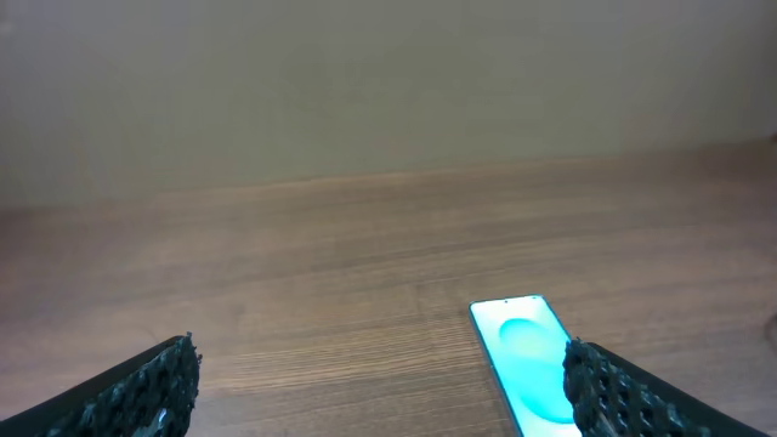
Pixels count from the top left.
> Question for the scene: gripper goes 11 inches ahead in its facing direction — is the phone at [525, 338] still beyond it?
no
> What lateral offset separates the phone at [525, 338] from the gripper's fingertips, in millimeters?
right: 108 millimeters
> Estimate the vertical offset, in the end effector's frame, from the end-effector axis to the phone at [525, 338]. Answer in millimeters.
down: 148 millimeters
